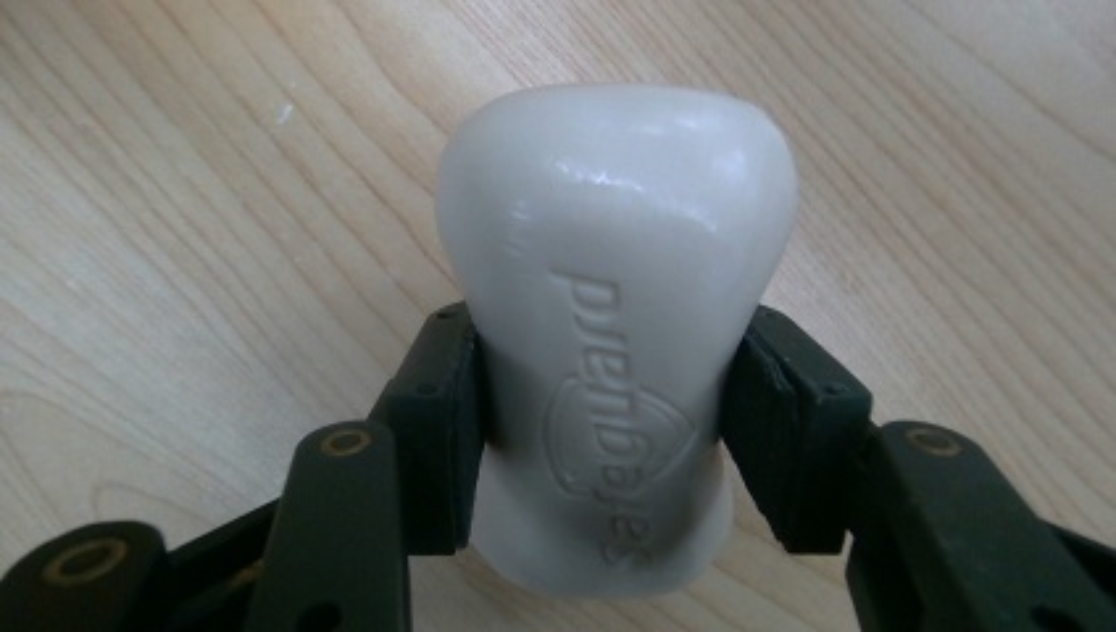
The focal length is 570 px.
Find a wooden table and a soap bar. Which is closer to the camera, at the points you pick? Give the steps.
Wooden table: pixel (169, 238), depth: about 12.4 cm
Soap bar: pixel (611, 317), depth: about 7.8 cm
Comparison: 7.8 < 12.4
Closer: soap bar
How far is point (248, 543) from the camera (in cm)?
6.5
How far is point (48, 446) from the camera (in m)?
0.13
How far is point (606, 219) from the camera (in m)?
0.07
